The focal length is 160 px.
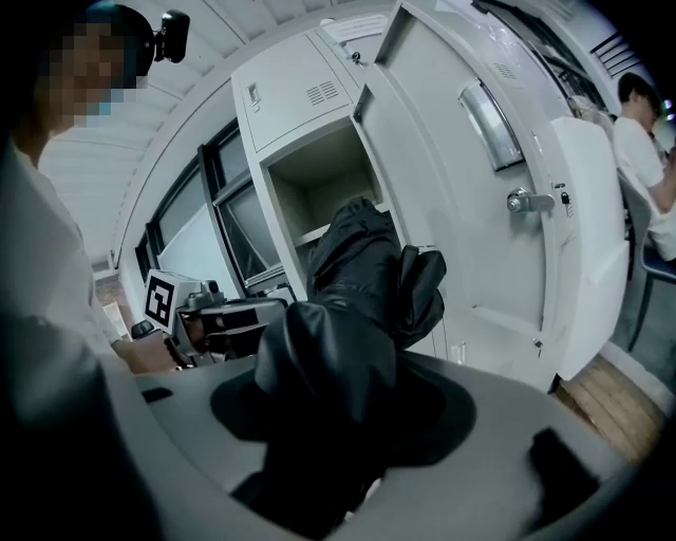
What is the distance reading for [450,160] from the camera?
14.8cm

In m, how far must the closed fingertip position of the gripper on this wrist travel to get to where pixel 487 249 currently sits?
0.201

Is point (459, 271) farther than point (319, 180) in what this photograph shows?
No

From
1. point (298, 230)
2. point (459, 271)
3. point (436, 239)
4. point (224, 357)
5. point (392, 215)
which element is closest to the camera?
point (224, 357)

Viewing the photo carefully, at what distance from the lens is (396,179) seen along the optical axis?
0.263 metres

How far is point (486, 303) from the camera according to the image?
167mm

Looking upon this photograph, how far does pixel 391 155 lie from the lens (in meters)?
0.243

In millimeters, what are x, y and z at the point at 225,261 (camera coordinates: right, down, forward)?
(-993, -74, 1213)

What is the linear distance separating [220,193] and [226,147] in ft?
2.055

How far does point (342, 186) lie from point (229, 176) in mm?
1381

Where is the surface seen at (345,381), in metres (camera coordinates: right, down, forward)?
(0.003, 0.051, 0.063)

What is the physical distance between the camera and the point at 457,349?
33.7 centimetres

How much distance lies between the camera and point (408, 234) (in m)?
0.304

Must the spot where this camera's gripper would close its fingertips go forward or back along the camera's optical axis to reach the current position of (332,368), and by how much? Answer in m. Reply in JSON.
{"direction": "back", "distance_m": 0.040}

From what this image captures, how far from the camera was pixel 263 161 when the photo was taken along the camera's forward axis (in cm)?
32.7

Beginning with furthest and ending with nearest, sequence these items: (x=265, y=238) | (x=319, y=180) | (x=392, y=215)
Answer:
(x=265, y=238) → (x=319, y=180) → (x=392, y=215)

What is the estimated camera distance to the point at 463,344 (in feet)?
1.088

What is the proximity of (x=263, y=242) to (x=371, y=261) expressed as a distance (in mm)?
1443

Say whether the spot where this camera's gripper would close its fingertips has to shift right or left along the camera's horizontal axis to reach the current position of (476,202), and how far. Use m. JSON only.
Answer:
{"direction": "right", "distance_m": 0.163}

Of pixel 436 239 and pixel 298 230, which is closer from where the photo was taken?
pixel 436 239

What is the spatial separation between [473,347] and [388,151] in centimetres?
50.6

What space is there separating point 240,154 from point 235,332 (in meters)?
1.810

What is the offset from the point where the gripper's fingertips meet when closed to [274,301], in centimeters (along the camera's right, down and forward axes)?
(-7.4, -1.4, 8.0)

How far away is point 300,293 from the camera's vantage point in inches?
14.84

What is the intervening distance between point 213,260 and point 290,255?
4.877 ft

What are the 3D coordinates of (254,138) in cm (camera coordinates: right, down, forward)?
(-22.2, -33.8, 31.3)

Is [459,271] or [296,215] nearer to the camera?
[459,271]
